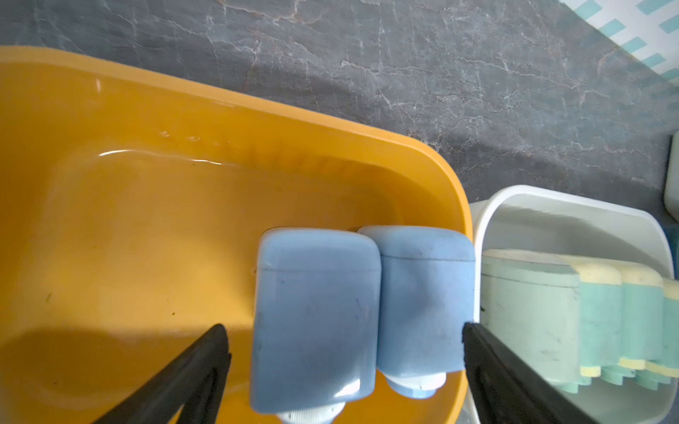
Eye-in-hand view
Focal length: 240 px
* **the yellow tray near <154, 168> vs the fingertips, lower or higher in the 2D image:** higher
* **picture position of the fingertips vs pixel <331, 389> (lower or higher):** higher
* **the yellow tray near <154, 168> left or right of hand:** left
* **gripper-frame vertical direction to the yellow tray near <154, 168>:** up
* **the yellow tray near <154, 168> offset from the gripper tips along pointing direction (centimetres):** 7.4
